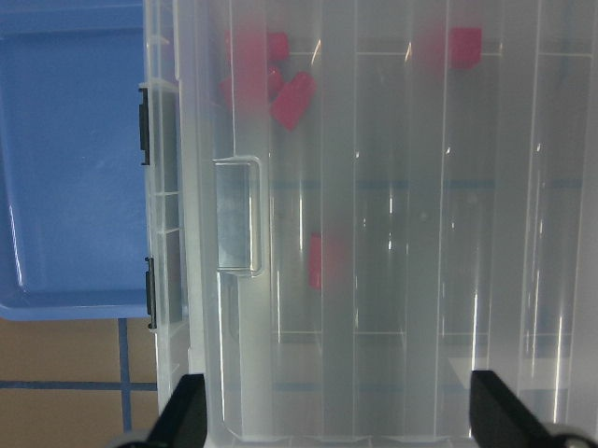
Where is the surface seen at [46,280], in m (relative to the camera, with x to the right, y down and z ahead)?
(-0.286, 0.061, 0.485)

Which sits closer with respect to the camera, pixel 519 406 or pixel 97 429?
pixel 519 406

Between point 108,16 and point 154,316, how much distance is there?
0.310 m

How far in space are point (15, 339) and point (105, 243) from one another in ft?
0.522

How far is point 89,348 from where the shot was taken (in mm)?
496

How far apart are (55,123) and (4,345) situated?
263 millimetres

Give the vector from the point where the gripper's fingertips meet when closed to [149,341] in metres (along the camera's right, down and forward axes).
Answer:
(-0.185, 0.074, 0.333)

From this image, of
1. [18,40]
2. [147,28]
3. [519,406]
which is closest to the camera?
[519,406]

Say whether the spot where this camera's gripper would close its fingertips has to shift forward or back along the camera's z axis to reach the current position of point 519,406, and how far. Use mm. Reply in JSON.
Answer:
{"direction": "back", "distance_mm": 41}

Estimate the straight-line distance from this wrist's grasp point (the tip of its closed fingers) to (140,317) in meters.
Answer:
0.384

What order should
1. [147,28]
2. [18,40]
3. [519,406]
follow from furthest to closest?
[18,40] > [147,28] > [519,406]

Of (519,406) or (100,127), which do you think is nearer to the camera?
(519,406)

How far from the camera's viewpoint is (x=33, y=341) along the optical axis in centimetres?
49.6

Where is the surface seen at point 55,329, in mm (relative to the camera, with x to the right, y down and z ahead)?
(-280, 118, 493)

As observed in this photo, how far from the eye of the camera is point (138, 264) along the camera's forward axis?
480 millimetres

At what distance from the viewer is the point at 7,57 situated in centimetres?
45.5

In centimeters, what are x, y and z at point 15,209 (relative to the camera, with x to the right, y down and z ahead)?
(-31.5, -1.8, 47.6)

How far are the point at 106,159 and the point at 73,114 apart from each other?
0.058 m

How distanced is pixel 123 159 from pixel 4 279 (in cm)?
18.7

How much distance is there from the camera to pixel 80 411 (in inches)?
19.96

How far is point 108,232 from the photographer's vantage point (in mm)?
477

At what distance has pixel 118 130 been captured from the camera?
1.518 feet

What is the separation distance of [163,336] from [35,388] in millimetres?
308

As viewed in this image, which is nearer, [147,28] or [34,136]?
[147,28]

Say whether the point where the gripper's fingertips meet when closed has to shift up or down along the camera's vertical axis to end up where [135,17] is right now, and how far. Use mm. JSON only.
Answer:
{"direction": "up", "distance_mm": 266}

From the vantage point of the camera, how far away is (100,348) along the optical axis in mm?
496

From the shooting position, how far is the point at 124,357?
19.55 inches
